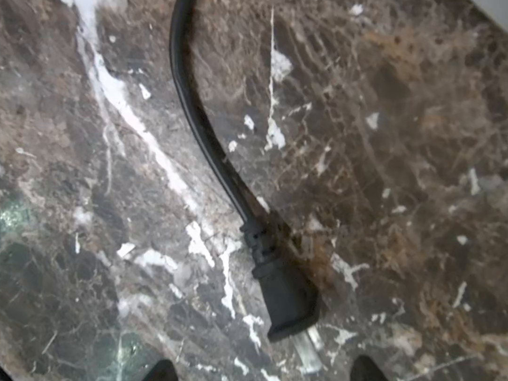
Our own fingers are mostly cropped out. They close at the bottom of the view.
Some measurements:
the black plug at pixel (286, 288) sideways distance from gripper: 0.8 centimetres right.
